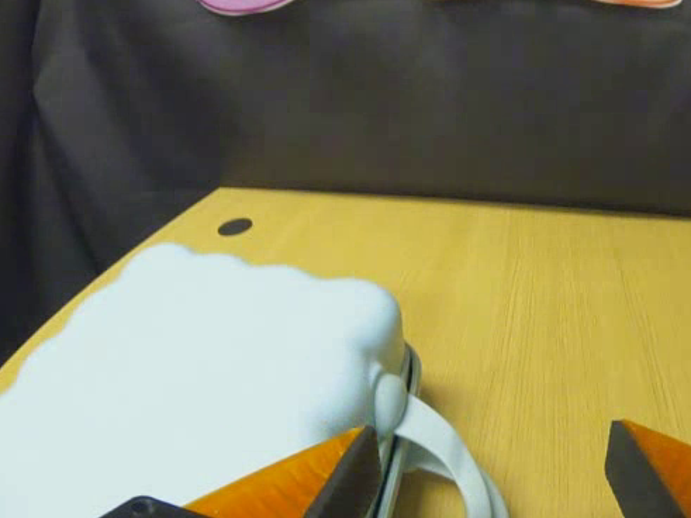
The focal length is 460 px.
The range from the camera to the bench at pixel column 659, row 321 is 13.4 inches.
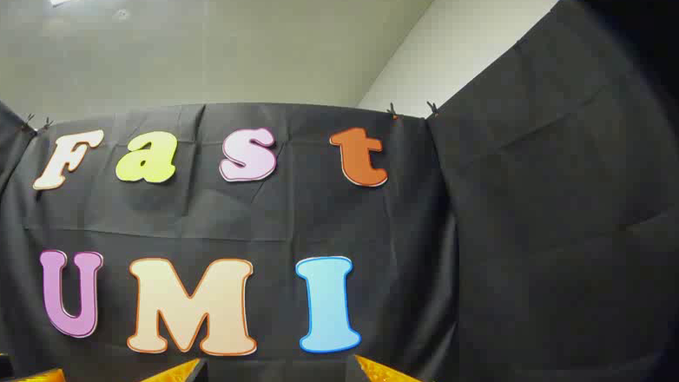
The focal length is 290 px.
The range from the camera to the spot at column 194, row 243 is 27.7 inches.
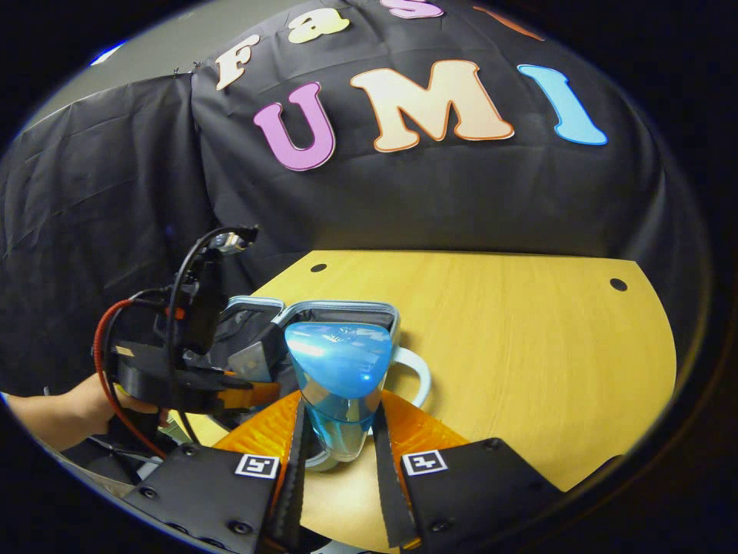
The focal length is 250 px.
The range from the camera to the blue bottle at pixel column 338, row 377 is 3.1 inches.
